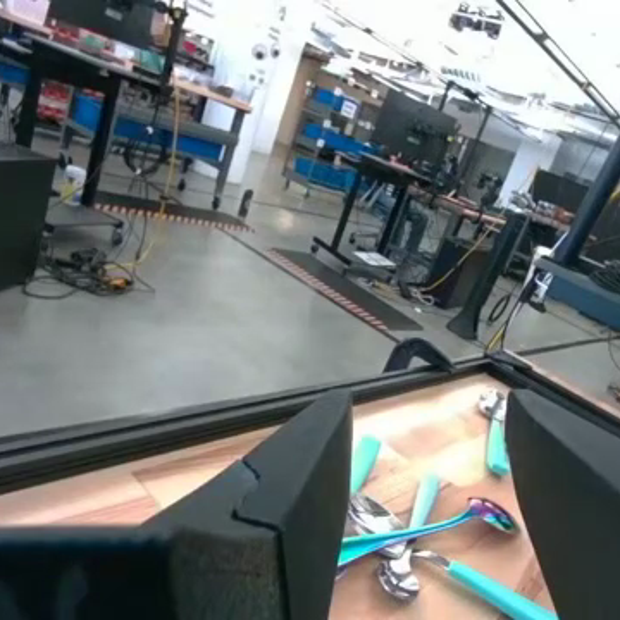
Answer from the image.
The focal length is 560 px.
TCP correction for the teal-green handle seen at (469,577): Right 4.8 centimetres, then down 23.3 centimetres
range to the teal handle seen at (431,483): 46.0 centimetres
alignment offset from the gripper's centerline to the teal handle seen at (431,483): Right 3.1 centimetres, then down 23.1 centimetres
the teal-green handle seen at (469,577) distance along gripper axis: 19.1 centimetres
